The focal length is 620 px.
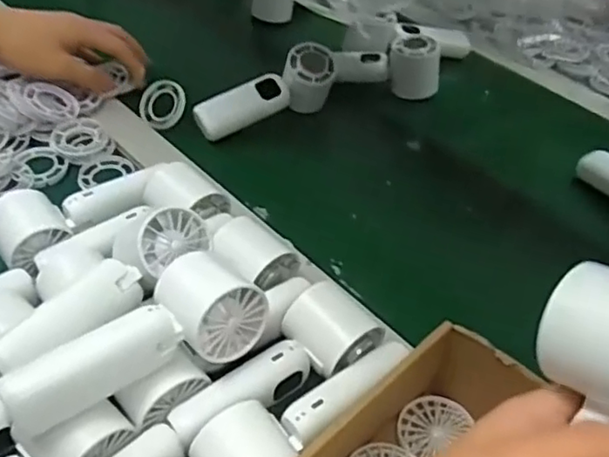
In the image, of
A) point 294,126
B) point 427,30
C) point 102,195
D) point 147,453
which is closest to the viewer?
point 147,453

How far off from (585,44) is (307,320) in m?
0.58

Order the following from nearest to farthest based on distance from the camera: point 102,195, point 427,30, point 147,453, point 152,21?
point 147,453 < point 102,195 < point 427,30 < point 152,21

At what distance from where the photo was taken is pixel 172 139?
63.9 centimetres

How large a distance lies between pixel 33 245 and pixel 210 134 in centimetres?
21.6

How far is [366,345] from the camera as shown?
42.9 cm

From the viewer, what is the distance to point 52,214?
1.641 feet

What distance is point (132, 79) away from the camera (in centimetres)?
68.6

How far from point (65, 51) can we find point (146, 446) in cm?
41.1

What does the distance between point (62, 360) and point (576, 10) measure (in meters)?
0.83

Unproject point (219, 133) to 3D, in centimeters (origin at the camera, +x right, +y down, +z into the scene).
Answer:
(-8.6, -9.6, 63.3)

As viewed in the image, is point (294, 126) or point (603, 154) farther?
point (294, 126)

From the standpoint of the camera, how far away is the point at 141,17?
1.67 metres

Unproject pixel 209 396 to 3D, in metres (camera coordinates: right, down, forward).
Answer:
(-0.060, 0.106, 0.393)

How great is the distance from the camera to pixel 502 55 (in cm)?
79.6

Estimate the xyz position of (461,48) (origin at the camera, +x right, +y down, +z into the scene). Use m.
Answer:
(0.198, -0.228, 0.785)

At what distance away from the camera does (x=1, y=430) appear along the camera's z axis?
14.61 inches

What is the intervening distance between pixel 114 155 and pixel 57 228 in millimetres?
154

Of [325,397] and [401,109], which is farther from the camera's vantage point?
[401,109]

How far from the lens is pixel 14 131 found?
60.8 centimetres

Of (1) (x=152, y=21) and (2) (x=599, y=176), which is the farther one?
(1) (x=152, y=21)

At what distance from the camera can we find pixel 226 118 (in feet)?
2.06

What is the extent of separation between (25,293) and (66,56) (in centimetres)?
27.3
